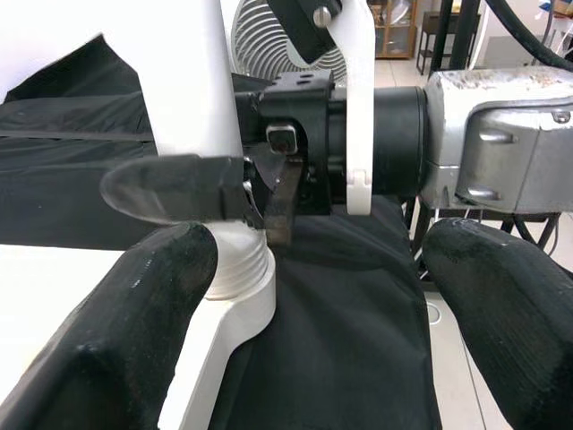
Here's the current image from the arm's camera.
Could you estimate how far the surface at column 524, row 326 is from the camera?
Roughly 6.5 cm from the viewpoint.
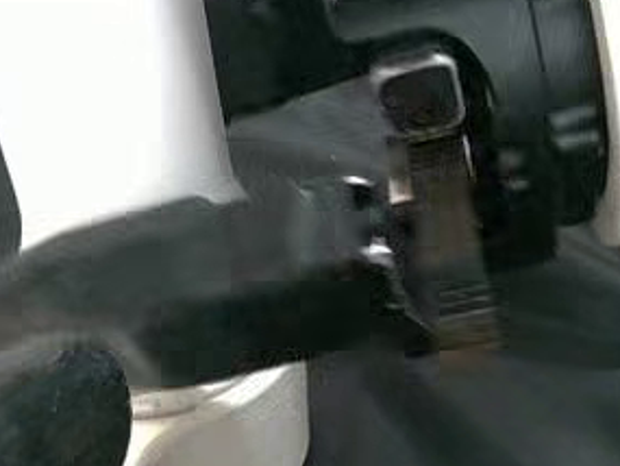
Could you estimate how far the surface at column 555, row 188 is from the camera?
Roughly 11.7 cm from the viewpoint.
